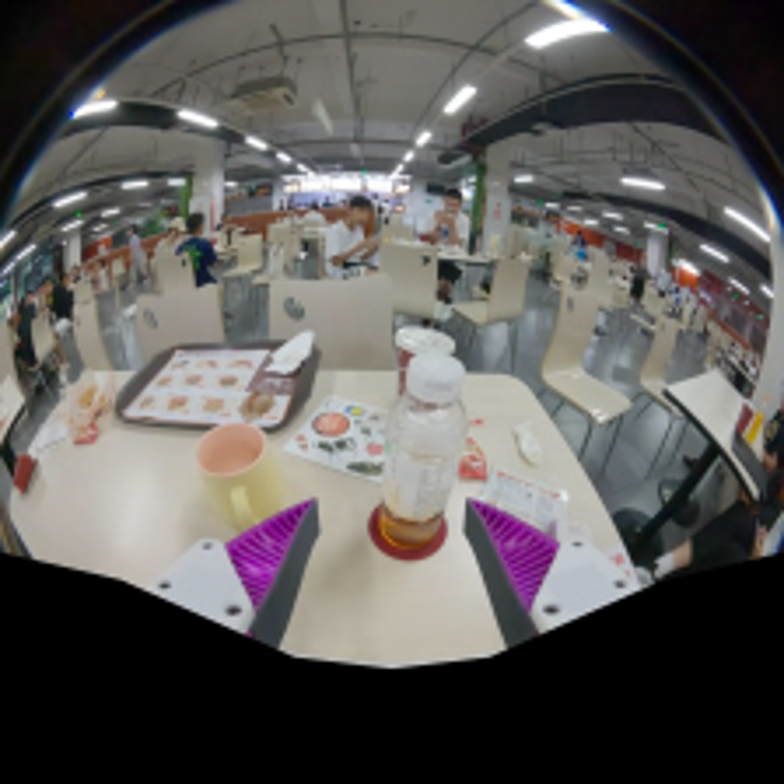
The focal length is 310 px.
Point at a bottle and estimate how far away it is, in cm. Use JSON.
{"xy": [428, 425], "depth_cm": 21.5}
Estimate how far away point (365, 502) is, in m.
0.351
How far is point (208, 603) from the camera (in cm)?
5.7
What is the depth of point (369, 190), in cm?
650.1
